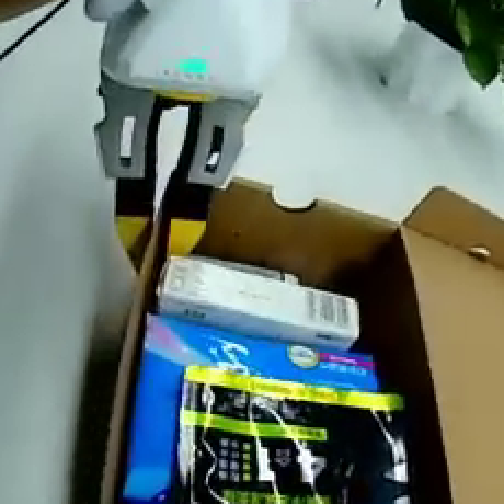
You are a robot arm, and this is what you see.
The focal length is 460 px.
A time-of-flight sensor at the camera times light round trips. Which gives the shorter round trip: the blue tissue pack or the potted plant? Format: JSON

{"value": "the blue tissue pack"}

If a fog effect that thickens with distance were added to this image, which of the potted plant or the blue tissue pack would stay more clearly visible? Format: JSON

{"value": "the blue tissue pack"}

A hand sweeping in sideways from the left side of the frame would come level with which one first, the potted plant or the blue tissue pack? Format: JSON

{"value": "the blue tissue pack"}

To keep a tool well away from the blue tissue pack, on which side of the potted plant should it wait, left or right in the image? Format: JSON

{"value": "right"}

